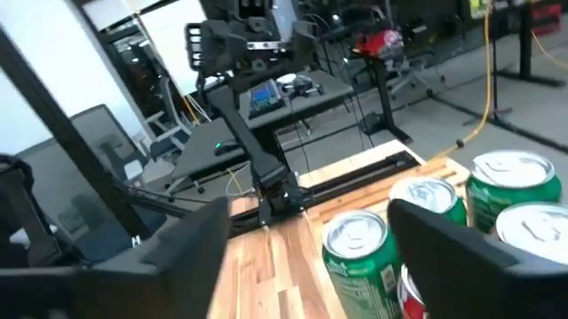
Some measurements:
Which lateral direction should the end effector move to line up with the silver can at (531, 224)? right
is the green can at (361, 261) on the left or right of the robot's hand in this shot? right
